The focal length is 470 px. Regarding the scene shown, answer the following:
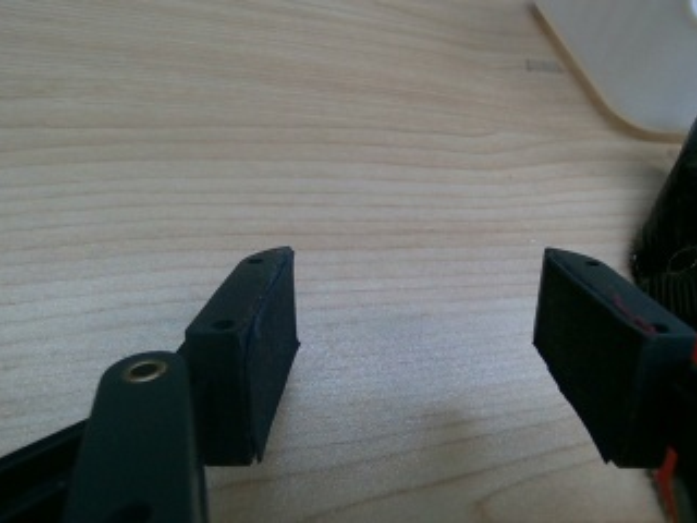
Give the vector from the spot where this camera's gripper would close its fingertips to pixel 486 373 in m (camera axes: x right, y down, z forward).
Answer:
(0.020, 0.023, 0.009)

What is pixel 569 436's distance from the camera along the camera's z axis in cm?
11.5

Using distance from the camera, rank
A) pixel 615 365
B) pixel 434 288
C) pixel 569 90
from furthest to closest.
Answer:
pixel 569 90 > pixel 434 288 > pixel 615 365

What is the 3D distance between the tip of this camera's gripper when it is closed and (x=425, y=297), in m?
0.020

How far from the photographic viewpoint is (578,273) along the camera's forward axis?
0.277 ft

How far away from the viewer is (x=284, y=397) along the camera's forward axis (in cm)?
10.8

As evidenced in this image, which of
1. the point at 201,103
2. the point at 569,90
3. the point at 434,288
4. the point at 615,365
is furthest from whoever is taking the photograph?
the point at 569,90

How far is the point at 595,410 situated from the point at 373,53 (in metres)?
0.171

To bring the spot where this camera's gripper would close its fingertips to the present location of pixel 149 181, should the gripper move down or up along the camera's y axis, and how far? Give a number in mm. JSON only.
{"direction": "up", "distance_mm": 29}

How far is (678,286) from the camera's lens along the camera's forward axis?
0.440 ft

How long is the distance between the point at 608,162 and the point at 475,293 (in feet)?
0.335

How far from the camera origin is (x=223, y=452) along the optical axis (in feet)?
0.234

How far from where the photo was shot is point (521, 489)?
10.5 centimetres

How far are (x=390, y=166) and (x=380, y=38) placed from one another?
84mm

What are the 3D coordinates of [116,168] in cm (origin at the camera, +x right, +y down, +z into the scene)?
(-6.5, -2.6, 13.5)

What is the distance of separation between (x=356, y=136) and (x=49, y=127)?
0.093m

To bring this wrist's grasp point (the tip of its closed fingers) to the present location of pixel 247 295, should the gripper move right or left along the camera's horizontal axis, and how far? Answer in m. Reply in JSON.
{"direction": "left", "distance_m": 0.032}

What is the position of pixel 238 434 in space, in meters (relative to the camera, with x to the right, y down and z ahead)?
(-0.016, 0.026, 0.070)

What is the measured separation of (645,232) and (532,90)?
0.087m

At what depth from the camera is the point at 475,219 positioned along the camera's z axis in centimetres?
15.4

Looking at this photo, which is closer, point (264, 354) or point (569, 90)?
point (264, 354)

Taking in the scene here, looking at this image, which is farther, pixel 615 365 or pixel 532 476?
pixel 532 476

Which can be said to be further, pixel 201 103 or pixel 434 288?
pixel 201 103

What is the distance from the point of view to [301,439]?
0.337ft

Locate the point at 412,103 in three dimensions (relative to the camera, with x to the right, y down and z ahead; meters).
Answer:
(0.025, -0.062, 0.185)

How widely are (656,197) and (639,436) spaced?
148mm

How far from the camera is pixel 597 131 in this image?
20.1cm
